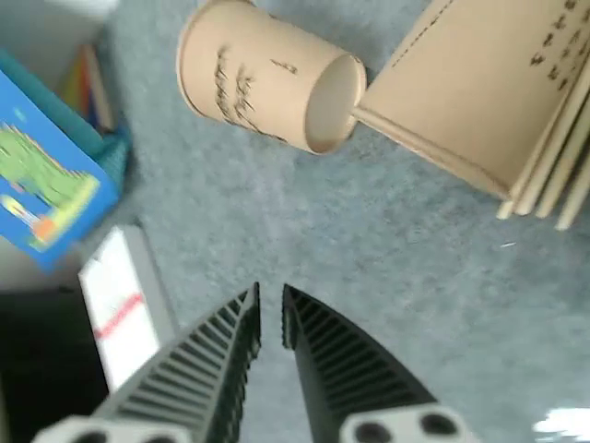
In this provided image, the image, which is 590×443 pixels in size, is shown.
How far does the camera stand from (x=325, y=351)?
9.7 centimetres

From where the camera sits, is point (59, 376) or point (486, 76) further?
point (59, 376)

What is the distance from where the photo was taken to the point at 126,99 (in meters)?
0.417

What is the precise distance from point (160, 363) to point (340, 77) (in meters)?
0.166

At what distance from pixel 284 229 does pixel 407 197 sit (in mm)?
90

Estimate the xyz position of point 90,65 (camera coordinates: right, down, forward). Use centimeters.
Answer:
(-22.0, -16.9, 45.3)

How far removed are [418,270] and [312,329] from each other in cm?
12.4

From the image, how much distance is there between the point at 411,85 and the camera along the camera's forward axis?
0.479 ft

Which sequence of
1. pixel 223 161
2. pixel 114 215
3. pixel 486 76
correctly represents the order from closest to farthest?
pixel 486 76
pixel 223 161
pixel 114 215

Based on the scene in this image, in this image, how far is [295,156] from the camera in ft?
0.883

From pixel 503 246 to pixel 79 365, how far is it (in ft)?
3.595

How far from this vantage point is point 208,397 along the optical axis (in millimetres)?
83

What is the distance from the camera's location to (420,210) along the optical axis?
0.213 meters

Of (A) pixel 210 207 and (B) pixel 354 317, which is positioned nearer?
(B) pixel 354 317

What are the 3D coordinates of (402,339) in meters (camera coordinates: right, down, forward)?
(0.058, 0.062, 0.221)

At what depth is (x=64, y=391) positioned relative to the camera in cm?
98.1

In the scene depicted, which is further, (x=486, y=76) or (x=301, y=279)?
(x=301, y=279)

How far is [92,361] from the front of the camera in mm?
1045

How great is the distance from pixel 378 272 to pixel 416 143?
0.343 feet

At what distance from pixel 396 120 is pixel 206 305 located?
0.781 ft

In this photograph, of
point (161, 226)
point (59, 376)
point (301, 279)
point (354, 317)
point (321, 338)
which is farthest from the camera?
point (59, 376)

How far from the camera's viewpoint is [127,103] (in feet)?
1.365

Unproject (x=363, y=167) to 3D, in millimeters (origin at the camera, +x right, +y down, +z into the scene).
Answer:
(40, -31, 235)
